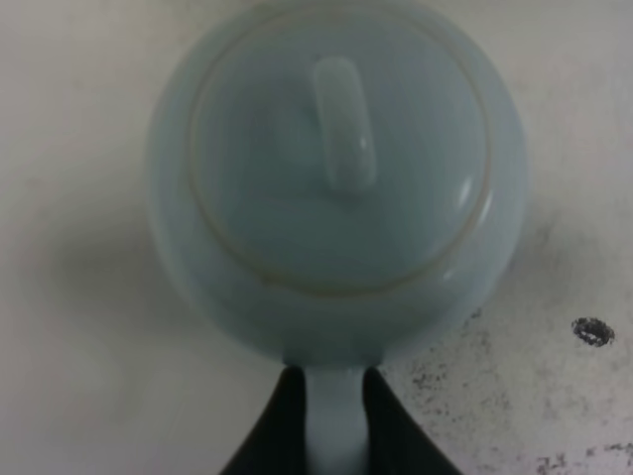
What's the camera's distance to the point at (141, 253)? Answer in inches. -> 7.0 inches or so.
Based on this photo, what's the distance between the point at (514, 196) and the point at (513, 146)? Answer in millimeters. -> About 15 millimeters, straight-line.
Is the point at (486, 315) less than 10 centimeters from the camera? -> nope
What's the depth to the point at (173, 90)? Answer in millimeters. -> 170 millimeters or so.
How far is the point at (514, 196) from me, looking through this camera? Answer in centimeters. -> The depth is 17.2 centimeters.
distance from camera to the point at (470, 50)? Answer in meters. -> Around 0.176 meters.
